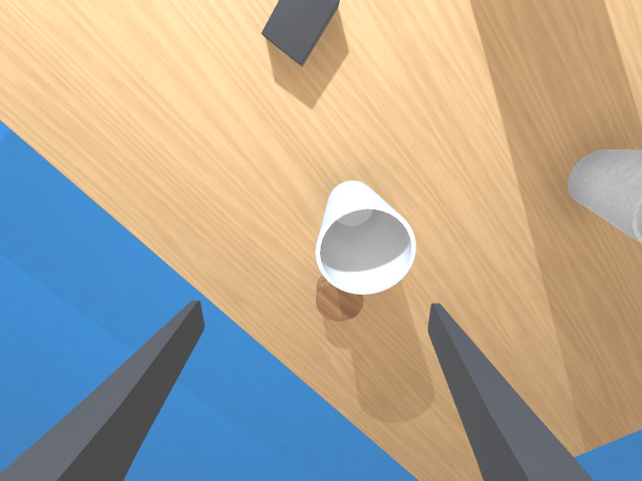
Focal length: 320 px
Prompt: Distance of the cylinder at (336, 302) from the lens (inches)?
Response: 12.4 in

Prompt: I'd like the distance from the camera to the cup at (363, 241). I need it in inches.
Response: 11.0 in

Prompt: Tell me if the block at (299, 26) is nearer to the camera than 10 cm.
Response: nope

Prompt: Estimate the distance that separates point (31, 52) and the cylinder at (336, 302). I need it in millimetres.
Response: 322 mm

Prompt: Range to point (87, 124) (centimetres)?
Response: 27.2 cm

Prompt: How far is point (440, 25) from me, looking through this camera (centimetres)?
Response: 24.4 cm

